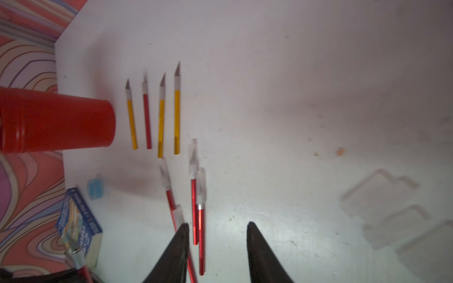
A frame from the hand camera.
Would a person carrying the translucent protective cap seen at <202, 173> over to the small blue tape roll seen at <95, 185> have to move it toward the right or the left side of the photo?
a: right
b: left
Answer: b
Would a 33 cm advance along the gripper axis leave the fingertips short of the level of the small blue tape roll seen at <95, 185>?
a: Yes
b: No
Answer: b
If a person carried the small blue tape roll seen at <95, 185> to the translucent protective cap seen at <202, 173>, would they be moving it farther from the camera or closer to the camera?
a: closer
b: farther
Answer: a
